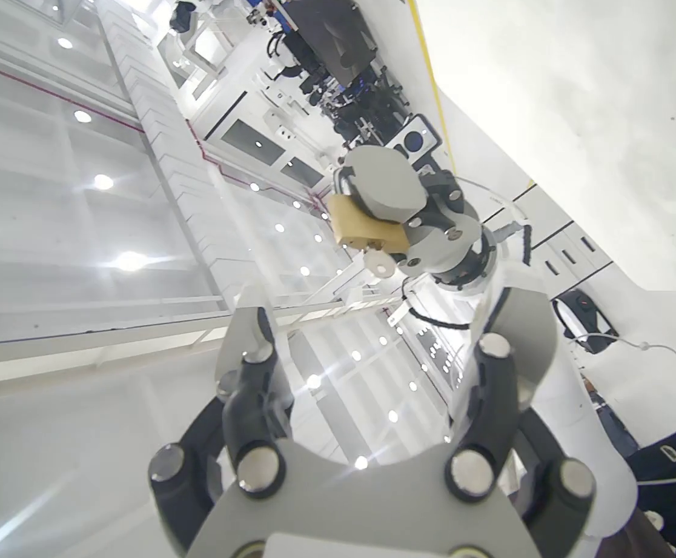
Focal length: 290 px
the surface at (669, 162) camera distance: 9.4 inches
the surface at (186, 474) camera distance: 3.1 inches
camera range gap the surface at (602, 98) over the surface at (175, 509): 7.2 inches
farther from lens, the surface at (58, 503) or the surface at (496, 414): The surface at (58, 503)
